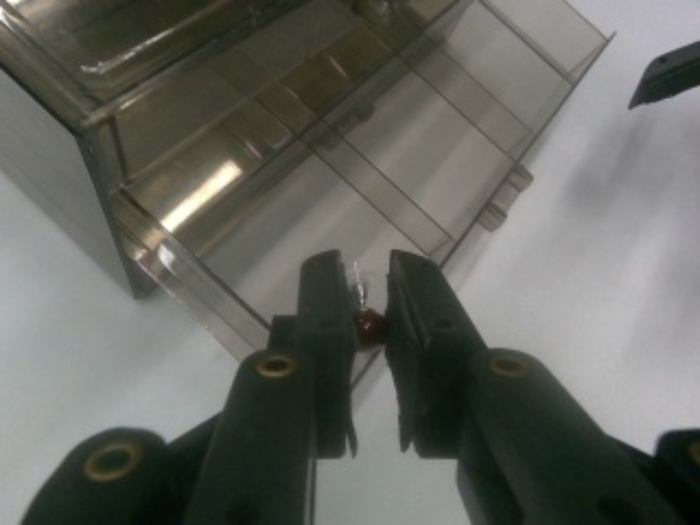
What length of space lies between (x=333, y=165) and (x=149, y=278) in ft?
0.338

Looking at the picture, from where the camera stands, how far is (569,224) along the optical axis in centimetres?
26.1

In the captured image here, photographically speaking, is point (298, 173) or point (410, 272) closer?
point (410, 272)

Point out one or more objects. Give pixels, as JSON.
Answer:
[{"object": "small glass bulb", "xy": [364, 311]}]

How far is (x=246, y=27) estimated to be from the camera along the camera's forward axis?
0.113m

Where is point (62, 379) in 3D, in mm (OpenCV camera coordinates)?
(-100, 41, 158)

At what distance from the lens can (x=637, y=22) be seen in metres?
0.363

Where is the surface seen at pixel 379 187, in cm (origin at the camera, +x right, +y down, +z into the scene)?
(1.4, -3.7, 23.2)

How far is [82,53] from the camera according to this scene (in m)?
0.094

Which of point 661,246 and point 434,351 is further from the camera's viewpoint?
point 661,246

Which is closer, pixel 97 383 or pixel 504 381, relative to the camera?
pixel 504 381

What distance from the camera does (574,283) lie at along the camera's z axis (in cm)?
24.6

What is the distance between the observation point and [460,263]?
229mm

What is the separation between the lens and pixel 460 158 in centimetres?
25.6

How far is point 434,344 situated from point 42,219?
17.1 centimetres

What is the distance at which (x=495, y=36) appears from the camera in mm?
307

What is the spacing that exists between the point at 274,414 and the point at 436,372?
0.027 m

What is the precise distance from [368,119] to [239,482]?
8.71 inches
